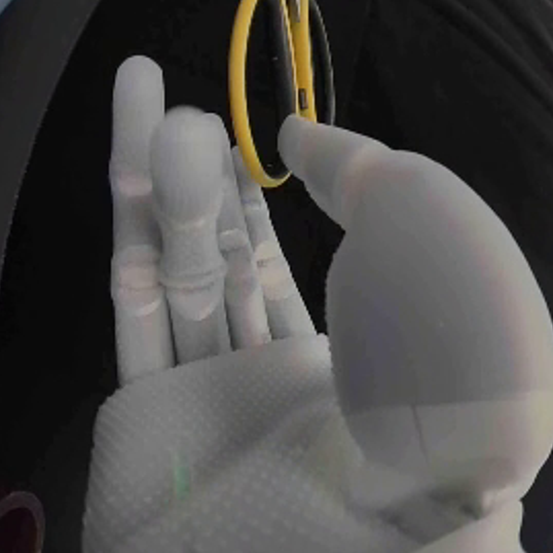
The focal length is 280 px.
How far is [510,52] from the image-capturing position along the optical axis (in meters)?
0.544

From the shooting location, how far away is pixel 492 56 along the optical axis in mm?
541

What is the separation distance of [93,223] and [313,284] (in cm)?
44.6

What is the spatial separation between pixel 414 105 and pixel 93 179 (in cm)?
71.8

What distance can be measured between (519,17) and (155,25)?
3.930 feet

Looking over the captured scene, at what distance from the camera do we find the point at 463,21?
0.529 metres

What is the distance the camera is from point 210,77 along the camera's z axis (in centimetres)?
49.5

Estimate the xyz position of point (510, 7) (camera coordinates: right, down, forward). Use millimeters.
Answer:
(827, -744, 535)

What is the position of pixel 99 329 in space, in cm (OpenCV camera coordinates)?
(-34.8, 9.7, 49.8)

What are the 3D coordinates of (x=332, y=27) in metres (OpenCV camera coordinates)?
(0.115, -0.452, 0.510)

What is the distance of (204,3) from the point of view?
0.482m

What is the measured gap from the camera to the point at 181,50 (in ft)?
1.595

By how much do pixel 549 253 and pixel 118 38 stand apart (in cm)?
127.7

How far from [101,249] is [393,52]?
73.4cm

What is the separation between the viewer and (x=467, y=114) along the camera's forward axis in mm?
544

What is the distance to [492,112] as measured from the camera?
0.549 m

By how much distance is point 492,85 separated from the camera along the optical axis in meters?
0.546

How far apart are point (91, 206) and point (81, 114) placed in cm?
16.5
